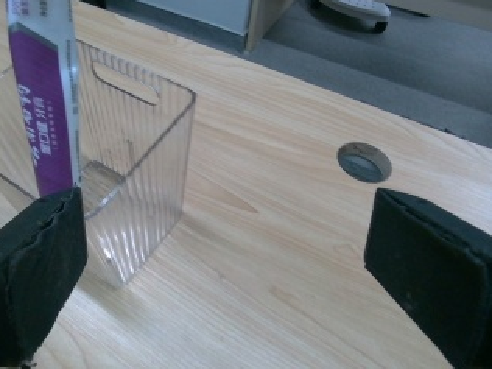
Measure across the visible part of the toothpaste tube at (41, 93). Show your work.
Physical size ≈ 3.2 cm
Opposite edges: (20, 96), (76, 89)
Size in the image = √((76 - 20)² + (96 - 89)²) = 56 px
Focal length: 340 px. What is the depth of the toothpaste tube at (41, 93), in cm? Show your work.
Depth = focal length · physical size / size in the image = 340 · 3.2 / 56 = 19.4 cm
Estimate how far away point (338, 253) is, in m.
0.258
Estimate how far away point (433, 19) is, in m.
1.709
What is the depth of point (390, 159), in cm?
31.8
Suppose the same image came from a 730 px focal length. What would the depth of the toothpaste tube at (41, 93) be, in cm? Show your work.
Depth = focal length · physical size / size in the image = 730 · 3.2 / 56 = 41.7 cm
